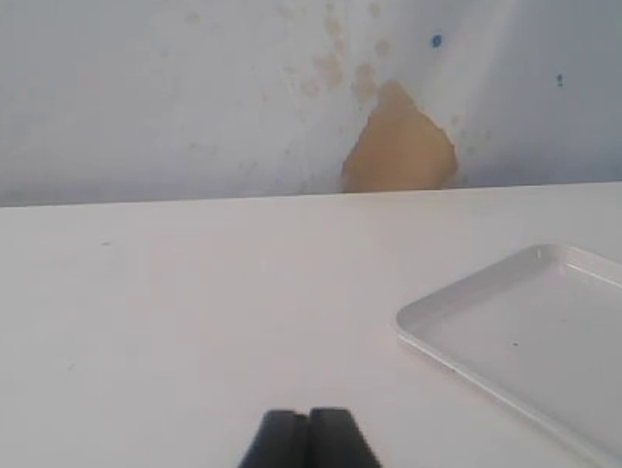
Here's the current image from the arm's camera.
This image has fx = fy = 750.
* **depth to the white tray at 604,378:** 444 millimeters
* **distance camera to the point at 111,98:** 721 millimeters
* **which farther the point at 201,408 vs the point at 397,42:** The point at 397,42
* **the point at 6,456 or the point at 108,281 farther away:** The point at 108,281
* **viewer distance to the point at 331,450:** 99 millimeters
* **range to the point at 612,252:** 586 millimeters
